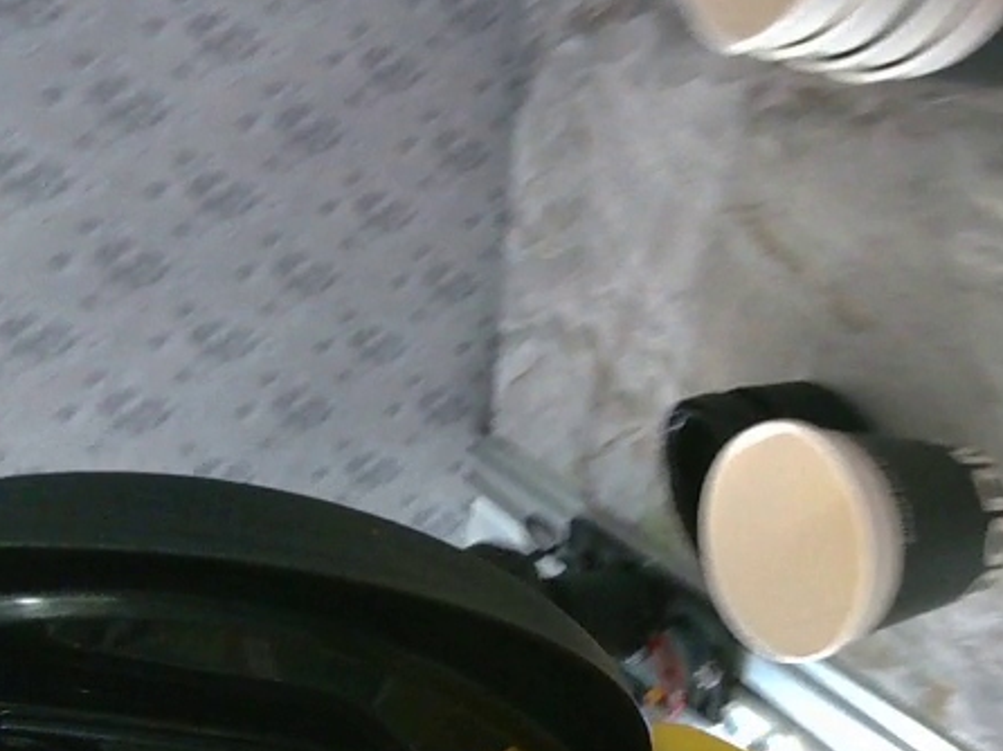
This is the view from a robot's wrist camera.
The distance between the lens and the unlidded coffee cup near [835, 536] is 12in.
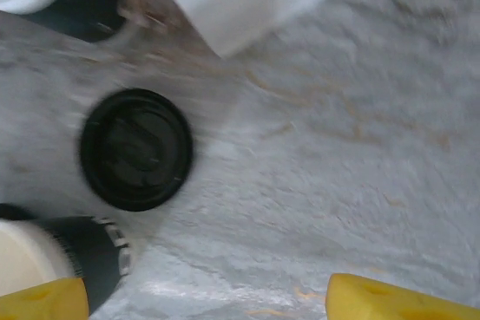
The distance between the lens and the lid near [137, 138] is 11in.
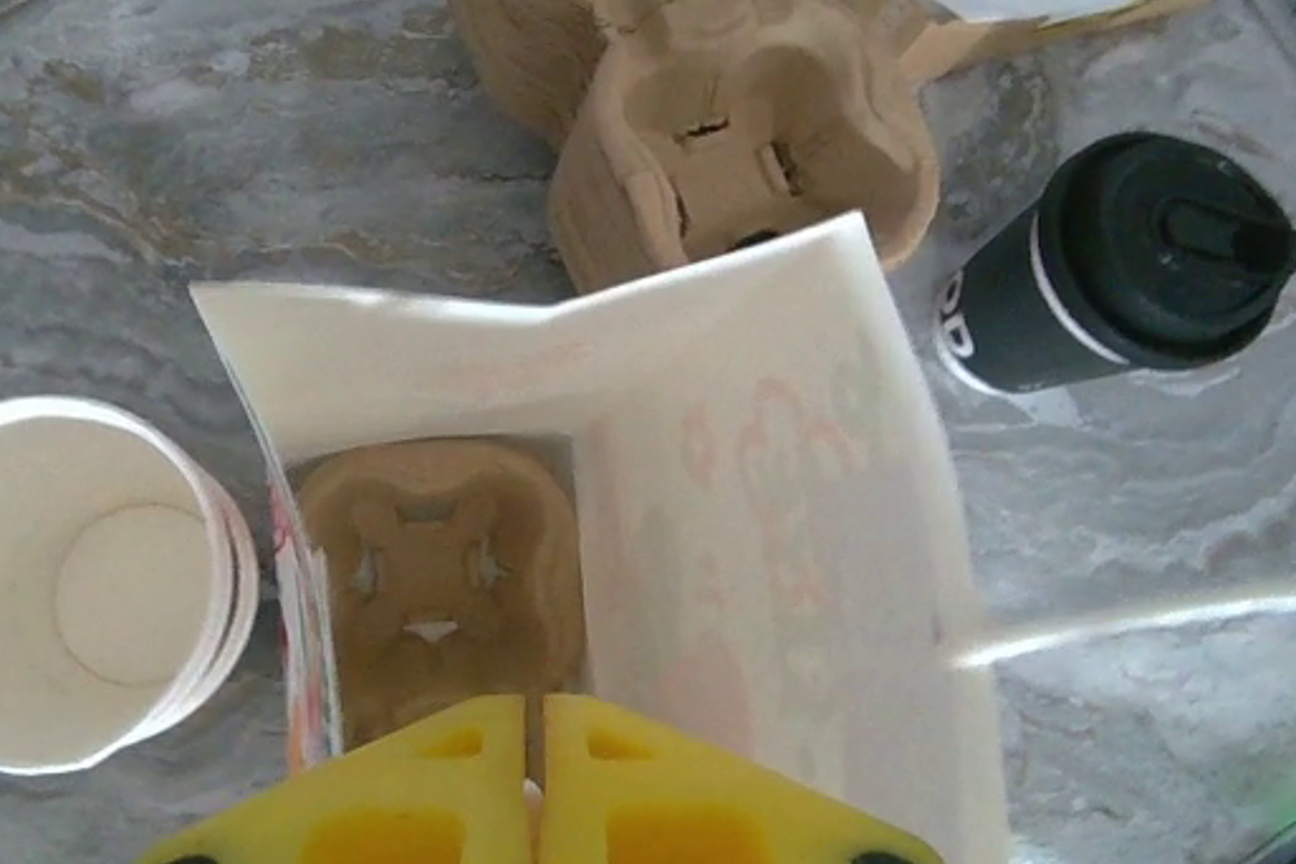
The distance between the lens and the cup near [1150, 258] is 13in.
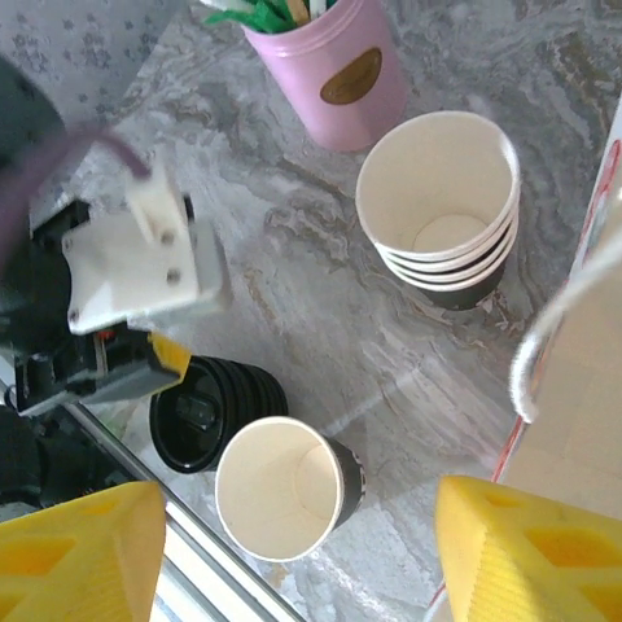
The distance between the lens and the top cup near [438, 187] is 14in.
